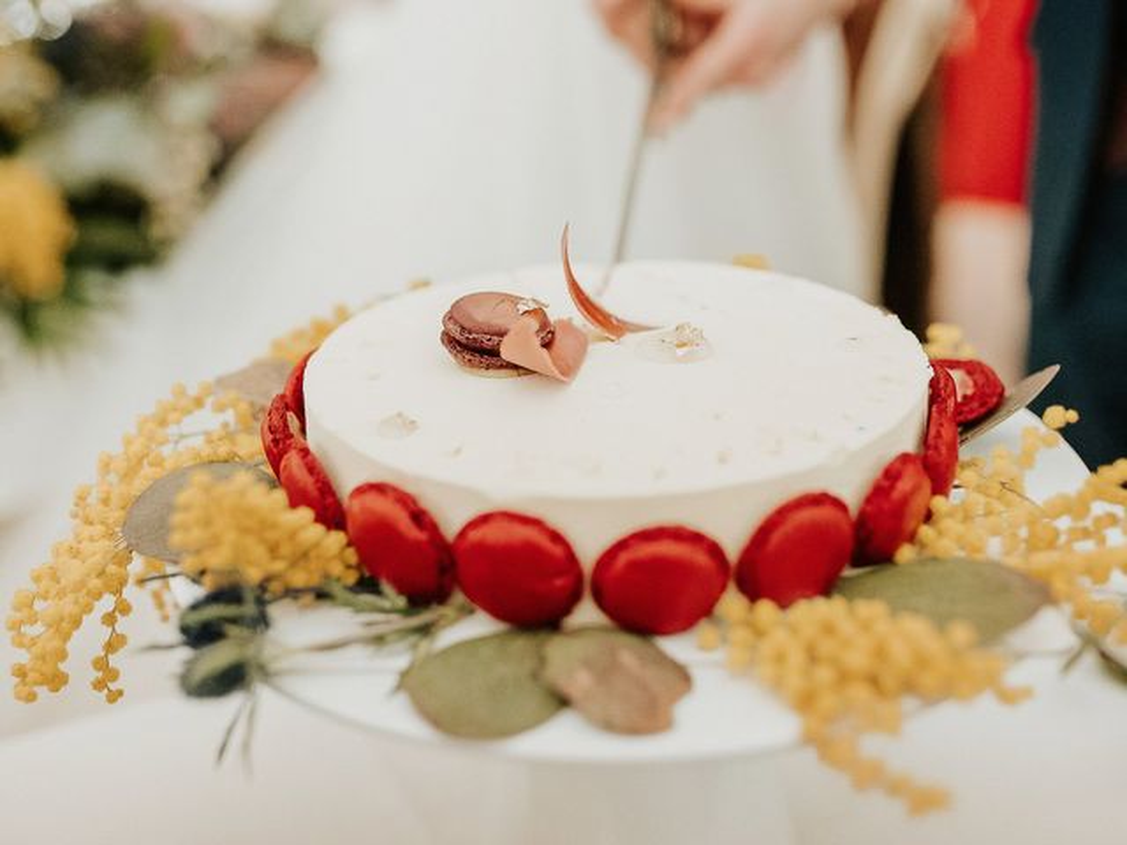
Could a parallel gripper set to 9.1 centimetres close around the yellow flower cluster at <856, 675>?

yep

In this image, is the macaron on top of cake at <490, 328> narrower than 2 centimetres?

nope

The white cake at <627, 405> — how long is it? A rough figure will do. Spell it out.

twenty-one centimetres

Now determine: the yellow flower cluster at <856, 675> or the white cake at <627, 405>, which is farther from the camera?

the white cake

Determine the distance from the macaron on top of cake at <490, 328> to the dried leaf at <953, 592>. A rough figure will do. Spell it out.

nineteen centimetres

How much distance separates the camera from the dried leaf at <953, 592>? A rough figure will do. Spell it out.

fifty-six centimetres

